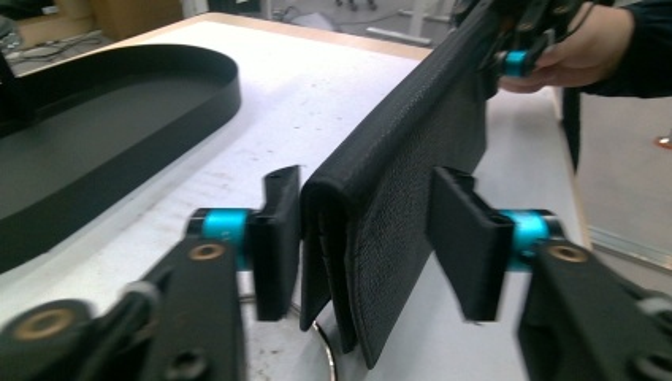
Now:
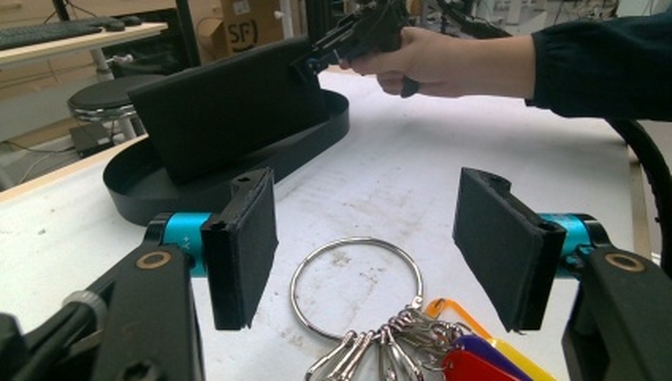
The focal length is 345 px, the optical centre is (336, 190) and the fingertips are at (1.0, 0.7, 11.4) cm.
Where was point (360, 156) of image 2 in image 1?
[253, 147]
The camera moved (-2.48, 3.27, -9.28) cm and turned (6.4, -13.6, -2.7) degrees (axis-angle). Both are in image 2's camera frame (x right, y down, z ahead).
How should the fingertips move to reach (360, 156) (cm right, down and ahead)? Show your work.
Same point in image 1: (253, 147)
Lens distortion: small
Corrected for the turn = (253, 147) rotated by (-6.4, 13.6, 2.7) degrees = (338, 185)
Shift in y = 185 - 156 = 29 px
Pixels from centre = 185 - 190 = -5 px
Depth = (focal length * move down - pixels from centre * move ahead) / shift = (345 * 3.27 - (-5) * (-9.28)) / 29 = (1128.15 - 46.4) / 29 = 1081.75 / 29 = 37.3 cm
Right of the camera = (x - centre x) * depth / focal length = (360 - 336) * 37.3 / 345 = 2.6 cm
Down from the camera = (y - centre y) * depth / focal length = (156 - 190) * 37.3 / 345 = -3.7 cm
From the fingertips = (right, down, depth) - fingertips = (2.6, -3.7, 37.3) - (1.0, 0.7, 11.4) = (1.6, -4.4, 25.9) cm
Would the fingertips close on that exact spot? no
